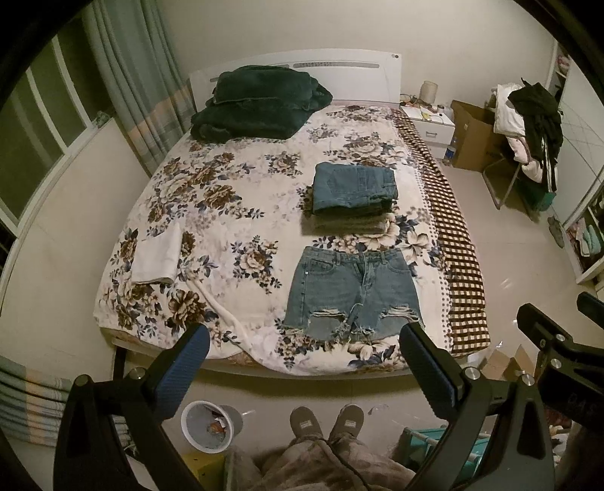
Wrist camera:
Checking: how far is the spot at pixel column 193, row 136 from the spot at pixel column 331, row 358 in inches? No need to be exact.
66
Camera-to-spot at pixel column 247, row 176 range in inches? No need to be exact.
44
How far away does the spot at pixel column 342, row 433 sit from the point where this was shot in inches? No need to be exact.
33
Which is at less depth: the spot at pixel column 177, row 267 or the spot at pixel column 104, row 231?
spot at pixel column 177, row 267
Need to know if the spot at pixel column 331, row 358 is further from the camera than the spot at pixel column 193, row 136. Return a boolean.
false
